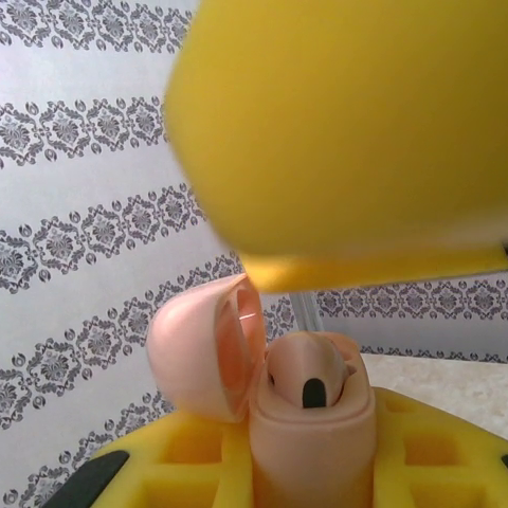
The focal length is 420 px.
If the lid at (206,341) rolls and bumps the seated earbud at (308,370), does the seated earbud at (308,370) get pushed right or left as the camera sees it? Right
A crop window is centered on the seated earbud at (308,370). To re-center it on the lid, which way should it slide, right or left? Left
